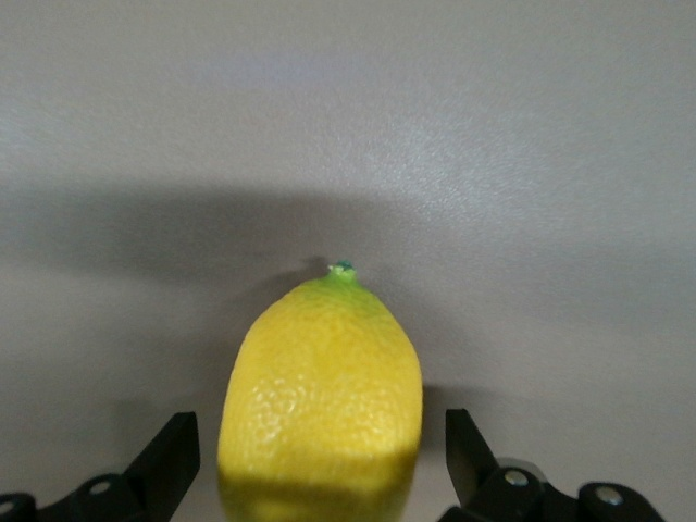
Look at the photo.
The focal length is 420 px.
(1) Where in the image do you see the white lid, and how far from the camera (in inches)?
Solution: Not visible.
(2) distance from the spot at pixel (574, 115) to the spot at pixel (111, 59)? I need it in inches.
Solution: 6.3 inches.
